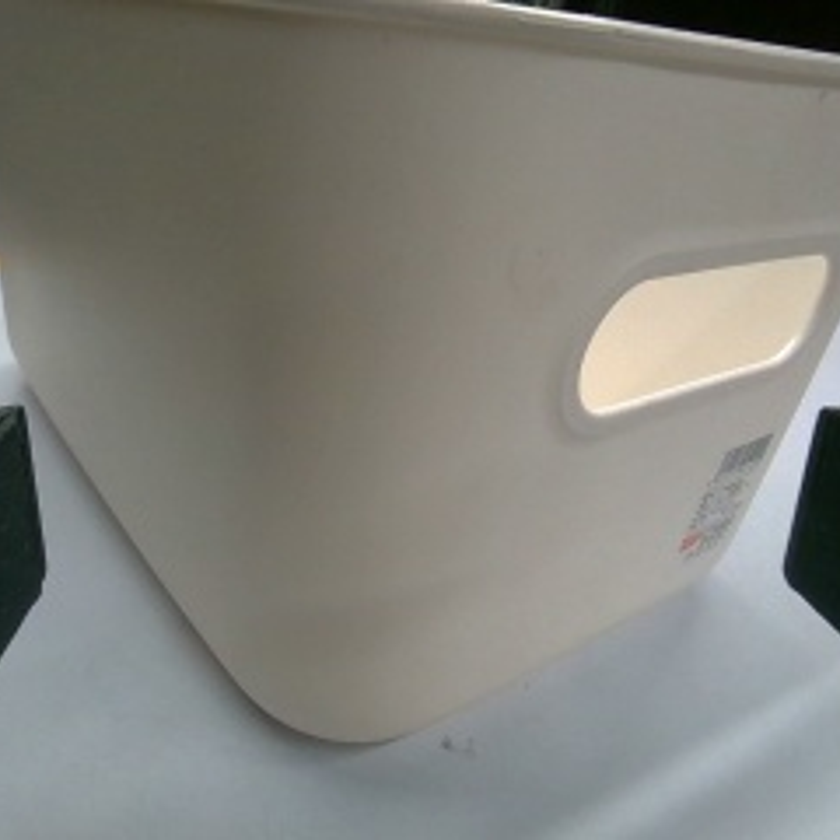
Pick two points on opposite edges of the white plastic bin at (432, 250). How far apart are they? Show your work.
True size ≈ 24.5 cm
Edges: (26, 371), (810, 371)
Size in the image = 810 − 26 = 784 px
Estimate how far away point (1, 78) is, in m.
0.228
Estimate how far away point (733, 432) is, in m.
0.185
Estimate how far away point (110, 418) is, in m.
0.207
